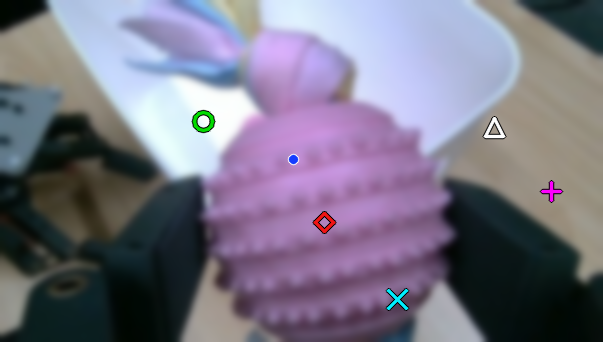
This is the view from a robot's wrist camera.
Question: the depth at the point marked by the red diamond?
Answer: approx. 7.6 cm

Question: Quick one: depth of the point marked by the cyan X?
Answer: approx. 7.7 cm

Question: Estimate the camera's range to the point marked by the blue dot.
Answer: approx. 7.8 cm

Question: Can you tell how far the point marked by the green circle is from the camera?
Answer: approx. 36.9 cm

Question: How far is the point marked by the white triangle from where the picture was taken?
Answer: approx. 36.9 cm

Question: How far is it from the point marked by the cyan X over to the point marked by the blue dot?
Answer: approx. 3.3 cm

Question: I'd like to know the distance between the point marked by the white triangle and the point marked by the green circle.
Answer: approx. 25.8 cm

